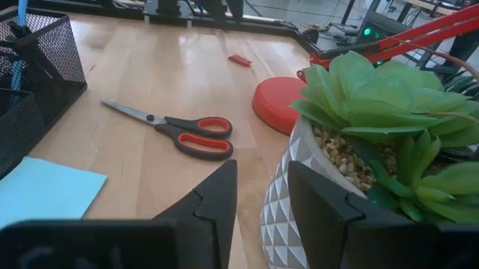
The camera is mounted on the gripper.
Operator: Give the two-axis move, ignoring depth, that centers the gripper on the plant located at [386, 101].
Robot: To point right at the plant located at [386, 101], I need to shift 6.1 cm right and 3.0 cm up.
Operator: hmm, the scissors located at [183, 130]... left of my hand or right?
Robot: In this image, the scissors located at [183, 130] sit on the gripper's left.
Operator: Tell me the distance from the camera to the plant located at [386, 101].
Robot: The estimated depth of the plant located at [386, 101] from the camera is 11.6 cm.
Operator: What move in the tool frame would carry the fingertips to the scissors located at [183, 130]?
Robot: The TCP reaches the scissors located at [183, 130] after a tool-frame translation of 8.1 cm left, 4.7 cm down and 19.0 cm forward.
